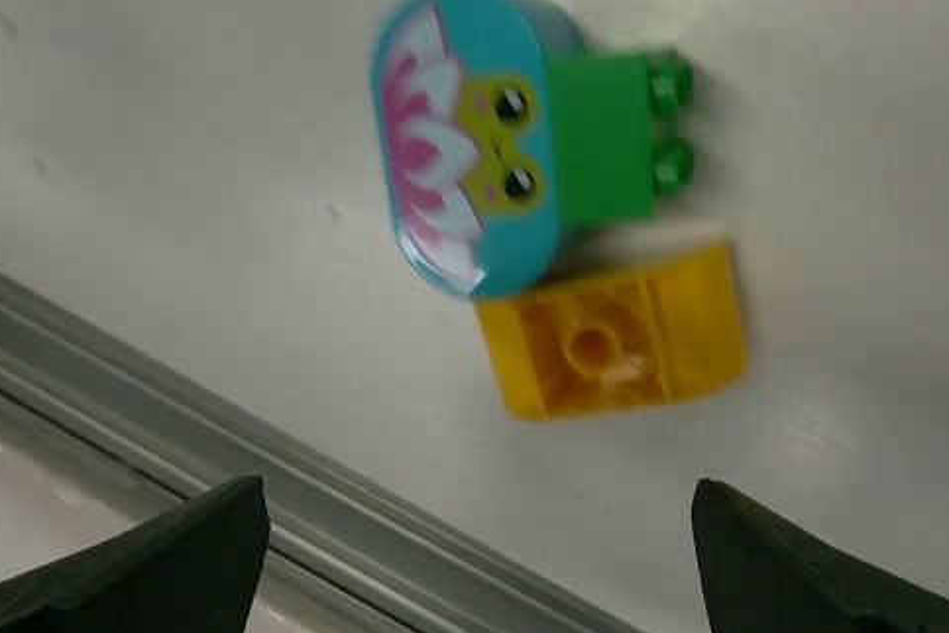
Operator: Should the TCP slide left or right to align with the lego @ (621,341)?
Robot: right
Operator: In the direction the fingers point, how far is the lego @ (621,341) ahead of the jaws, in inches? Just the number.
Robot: 1.7
